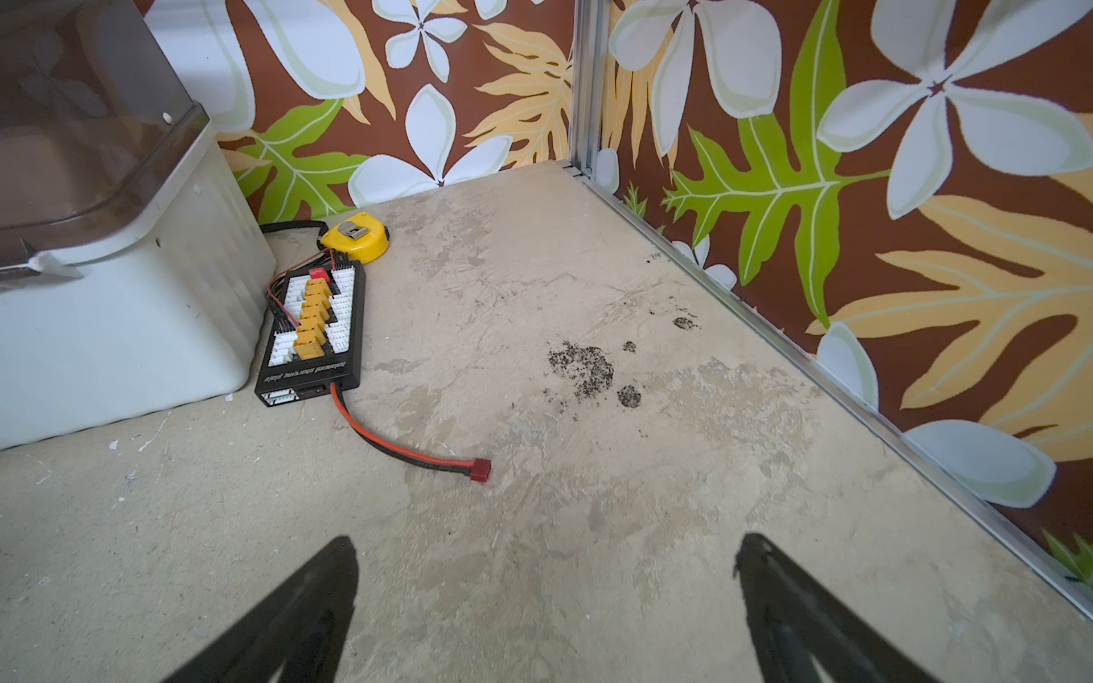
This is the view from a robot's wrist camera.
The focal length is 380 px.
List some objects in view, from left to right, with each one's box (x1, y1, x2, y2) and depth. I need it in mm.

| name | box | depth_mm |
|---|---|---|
| white plastic storage container | [0, 125, 274, 448] | 230 |
| black parallel charging board | [255, 254, 365, 406] | 287 |
| yellow tape measure | [319, 212, 389, 264] | 394 |

